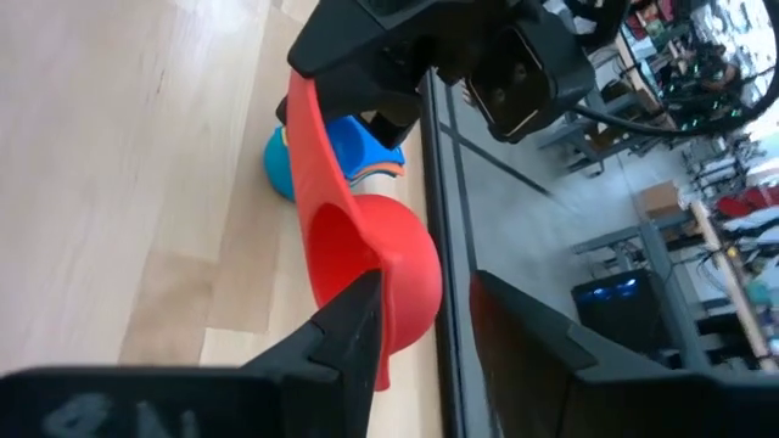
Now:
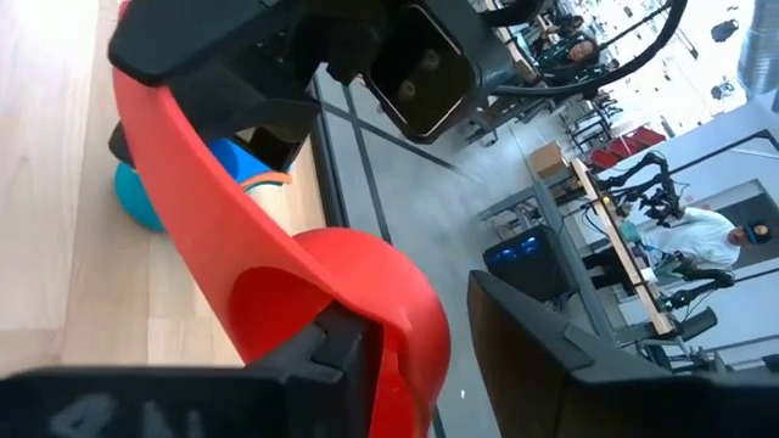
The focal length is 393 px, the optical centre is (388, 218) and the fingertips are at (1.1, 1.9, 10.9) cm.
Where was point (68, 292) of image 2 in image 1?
[222, 237]
